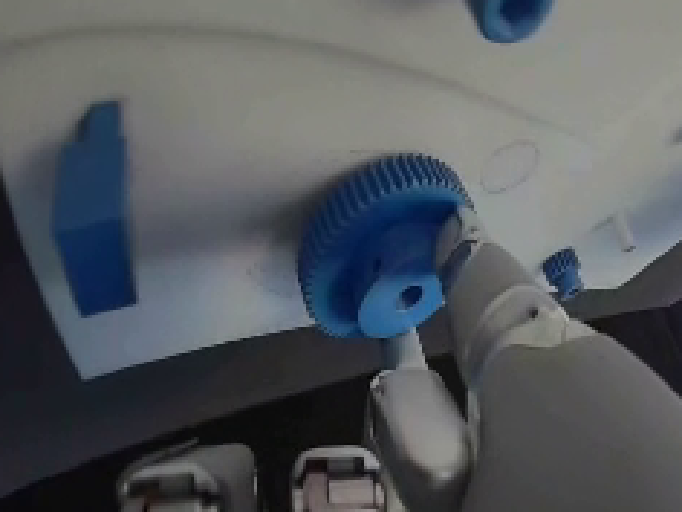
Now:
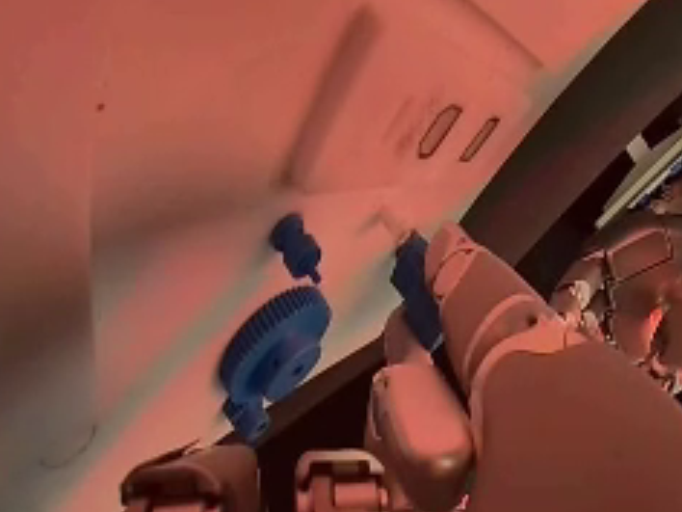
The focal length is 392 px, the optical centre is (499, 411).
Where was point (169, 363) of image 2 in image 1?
[588, 167]
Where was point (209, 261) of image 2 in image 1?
[675, 103]
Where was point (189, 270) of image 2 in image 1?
[669, 97]
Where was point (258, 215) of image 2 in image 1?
out of view
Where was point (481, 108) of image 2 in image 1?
out of view
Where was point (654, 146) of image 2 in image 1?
out of view
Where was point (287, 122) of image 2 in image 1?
out of view
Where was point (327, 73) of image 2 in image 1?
out of view
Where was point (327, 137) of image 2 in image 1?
out of view
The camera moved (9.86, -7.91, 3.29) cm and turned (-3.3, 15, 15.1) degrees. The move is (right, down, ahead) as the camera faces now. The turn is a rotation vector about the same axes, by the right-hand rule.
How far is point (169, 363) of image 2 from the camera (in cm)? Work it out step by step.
Match in image 1: (588, 167)
Lens distortion: too large to triangulate
Depth ≈ 11.6 cm
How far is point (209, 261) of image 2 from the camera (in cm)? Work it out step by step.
Match in image 1: (675, 103)
Lens distortion: too large to triangulate
Depth ≈ 10.1 cm
